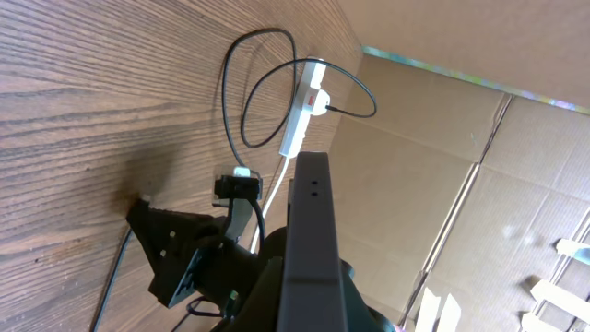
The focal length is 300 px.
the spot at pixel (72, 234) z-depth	262 millimetres.
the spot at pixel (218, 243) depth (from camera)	282 millimetres.
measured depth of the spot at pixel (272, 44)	447 millimetres.
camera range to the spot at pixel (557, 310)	846 millimetres.
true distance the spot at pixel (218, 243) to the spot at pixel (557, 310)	1048 millimetres.
